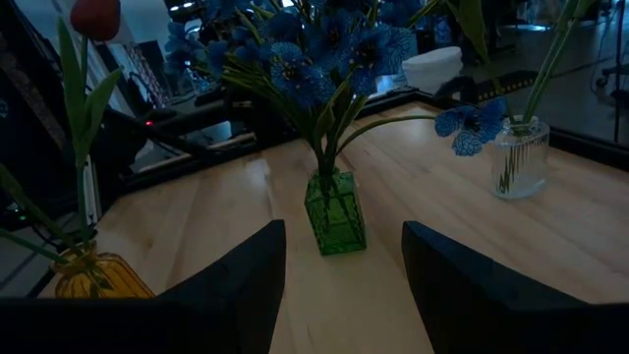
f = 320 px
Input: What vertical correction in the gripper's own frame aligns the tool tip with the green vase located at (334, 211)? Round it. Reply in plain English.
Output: For the arm to point straight at the green vase located at (334, 211), its up/down shift in the end effector's frame is 4 inches down.
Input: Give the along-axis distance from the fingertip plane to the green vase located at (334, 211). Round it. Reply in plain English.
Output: Ignoring sideways offset, the green vase located at (334, 211) is ahead of the fingertips along the tool axis by 8 inches.
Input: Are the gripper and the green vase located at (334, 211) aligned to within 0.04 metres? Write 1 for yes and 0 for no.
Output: 0
